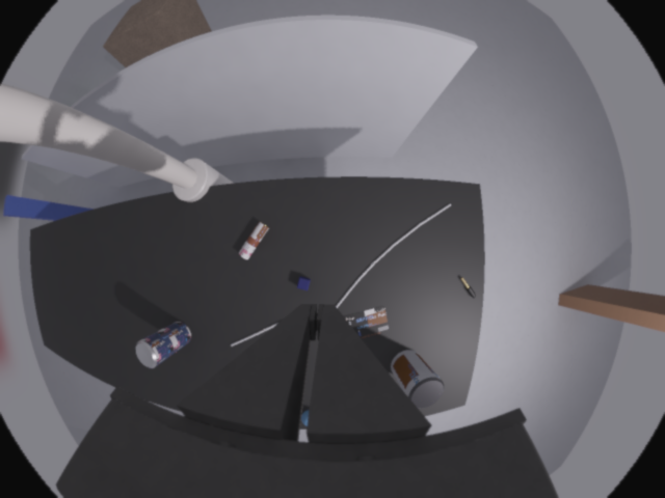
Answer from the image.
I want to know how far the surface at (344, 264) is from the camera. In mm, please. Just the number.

417

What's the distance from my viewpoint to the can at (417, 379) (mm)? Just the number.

315

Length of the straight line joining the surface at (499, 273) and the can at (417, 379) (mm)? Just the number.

1202

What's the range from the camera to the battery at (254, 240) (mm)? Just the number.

391

